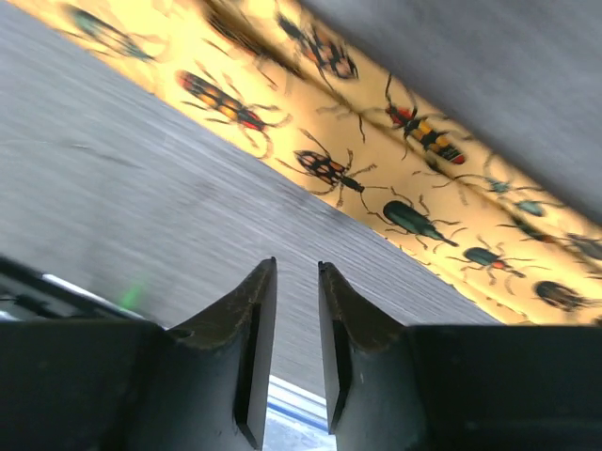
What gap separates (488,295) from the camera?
0.166 m

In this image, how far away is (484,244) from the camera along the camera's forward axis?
0.143m

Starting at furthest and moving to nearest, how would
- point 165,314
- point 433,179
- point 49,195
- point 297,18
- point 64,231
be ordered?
point 165,314 → point 64,231 → point 49,195 → point 433,179 → point 297,18

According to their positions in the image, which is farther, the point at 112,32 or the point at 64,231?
the point at 64,231

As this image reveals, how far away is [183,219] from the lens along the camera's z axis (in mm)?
184

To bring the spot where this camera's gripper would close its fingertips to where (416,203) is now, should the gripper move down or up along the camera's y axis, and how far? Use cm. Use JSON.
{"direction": "up", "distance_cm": 2.6}

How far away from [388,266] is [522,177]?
72mm

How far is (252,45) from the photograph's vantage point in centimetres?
11.0

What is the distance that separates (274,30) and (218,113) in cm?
3.1

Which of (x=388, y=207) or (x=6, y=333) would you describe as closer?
(x=6, y=333)

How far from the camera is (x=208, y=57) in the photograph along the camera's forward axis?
0.111 meters

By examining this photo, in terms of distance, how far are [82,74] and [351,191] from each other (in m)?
0.109

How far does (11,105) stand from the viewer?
15.5 cm

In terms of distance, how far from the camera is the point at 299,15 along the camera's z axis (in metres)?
0.104

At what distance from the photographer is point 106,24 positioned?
0.109 m

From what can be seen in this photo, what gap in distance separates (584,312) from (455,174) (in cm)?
8.9

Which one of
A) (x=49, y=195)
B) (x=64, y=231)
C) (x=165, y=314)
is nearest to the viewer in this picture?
(x=49, y=195)

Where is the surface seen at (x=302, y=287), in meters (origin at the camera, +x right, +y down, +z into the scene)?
(0.000, 0.035, 0.205)

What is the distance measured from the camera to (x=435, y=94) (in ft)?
0.373

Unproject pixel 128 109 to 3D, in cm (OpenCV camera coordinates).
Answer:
(-6.8, -4.5, 14.4)

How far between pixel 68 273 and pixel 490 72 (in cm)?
27.7

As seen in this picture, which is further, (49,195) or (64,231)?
(64,231)

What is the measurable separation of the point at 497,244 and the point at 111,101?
0.160 metres

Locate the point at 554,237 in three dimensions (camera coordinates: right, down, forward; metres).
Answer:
(0.095, 0.005, 0.138)

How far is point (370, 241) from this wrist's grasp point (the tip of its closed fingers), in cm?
3.9

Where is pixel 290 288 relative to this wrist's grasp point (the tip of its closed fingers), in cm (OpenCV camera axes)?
(-0.4, 1.8, 5.9)

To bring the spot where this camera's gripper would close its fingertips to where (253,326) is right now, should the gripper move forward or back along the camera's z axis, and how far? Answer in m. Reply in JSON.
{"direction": "back", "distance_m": 0.053}
